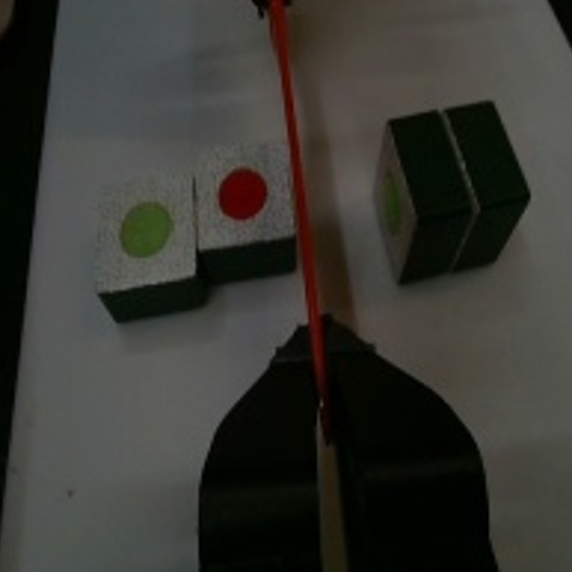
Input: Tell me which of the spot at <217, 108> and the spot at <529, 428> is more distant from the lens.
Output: the spot at <217, 108>
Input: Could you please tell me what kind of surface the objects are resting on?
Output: They are resting on a plain, flat, whitish surface in dim light.
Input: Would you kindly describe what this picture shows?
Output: A dim view from above shows dark green blocks with speckled white faces, some with a green or red dot, on either side of a thin red strip that leads to a black gripper part.
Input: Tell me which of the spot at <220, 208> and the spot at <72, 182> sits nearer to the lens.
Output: the spot at <220, 208>
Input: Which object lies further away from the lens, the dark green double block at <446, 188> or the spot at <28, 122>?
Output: the spot at <28, 122>
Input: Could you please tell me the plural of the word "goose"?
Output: Geese
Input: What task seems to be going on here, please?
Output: Possibly picking up or arranging small blocks
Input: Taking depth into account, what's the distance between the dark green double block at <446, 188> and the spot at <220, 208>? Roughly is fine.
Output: approximately 8 centimetres
